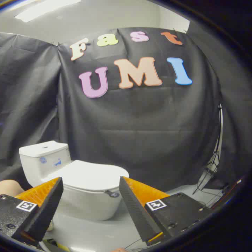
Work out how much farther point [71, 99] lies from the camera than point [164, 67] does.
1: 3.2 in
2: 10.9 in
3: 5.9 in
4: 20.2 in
3
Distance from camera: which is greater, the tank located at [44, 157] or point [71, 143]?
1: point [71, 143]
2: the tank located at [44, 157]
1
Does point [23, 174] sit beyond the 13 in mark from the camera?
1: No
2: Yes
2
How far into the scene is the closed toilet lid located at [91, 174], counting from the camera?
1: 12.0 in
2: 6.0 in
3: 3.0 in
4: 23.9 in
4
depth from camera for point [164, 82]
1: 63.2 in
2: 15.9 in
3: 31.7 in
3
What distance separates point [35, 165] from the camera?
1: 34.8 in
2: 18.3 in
2
